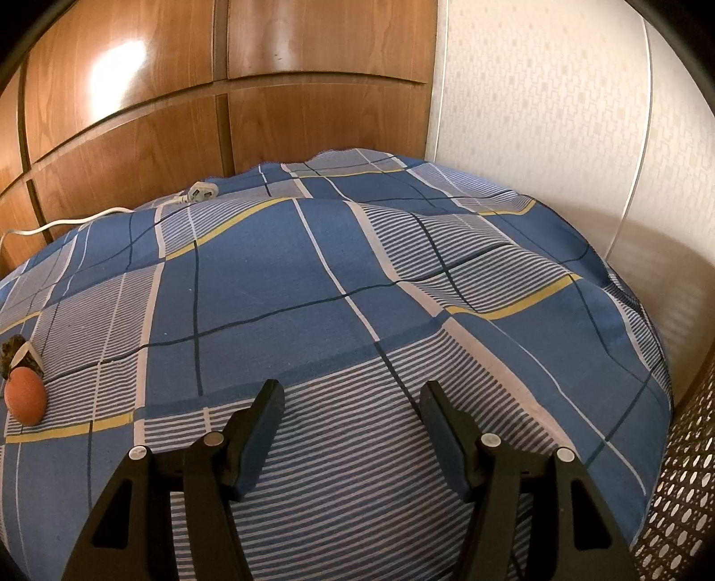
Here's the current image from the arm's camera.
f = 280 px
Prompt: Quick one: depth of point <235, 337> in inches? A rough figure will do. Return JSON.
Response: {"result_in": 6}

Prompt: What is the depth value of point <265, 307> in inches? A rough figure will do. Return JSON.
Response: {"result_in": 6}

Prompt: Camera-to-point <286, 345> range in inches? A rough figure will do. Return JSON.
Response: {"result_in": 5}

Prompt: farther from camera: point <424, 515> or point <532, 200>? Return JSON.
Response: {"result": "point <532, 200>"}

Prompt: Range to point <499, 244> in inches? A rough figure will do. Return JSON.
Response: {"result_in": 7}

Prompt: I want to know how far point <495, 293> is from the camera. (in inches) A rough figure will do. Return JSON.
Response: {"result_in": 7}

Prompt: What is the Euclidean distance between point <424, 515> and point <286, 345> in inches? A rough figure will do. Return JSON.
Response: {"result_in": 4}

